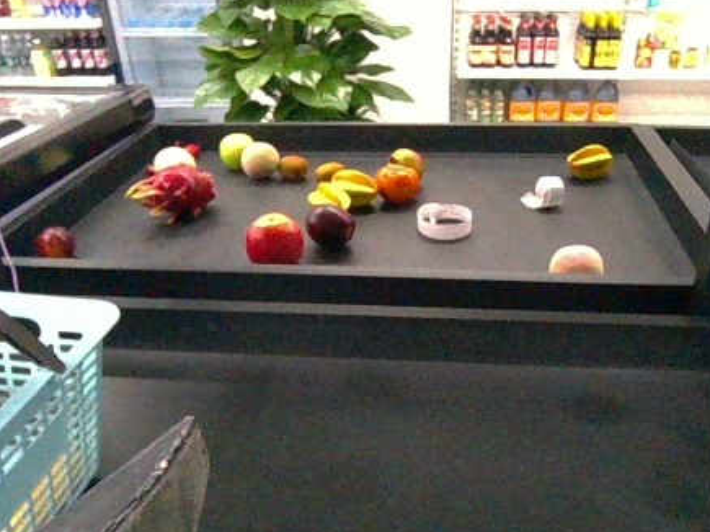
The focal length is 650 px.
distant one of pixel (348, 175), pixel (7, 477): pixel (348, 175)
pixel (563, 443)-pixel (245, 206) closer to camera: pixel (563, 443)
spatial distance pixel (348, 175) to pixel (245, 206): 21 cm
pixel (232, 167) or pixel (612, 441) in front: pixel (612, 441)
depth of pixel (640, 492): 63 cm
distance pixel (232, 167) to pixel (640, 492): 115 cm
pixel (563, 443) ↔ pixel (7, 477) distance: 53 cm
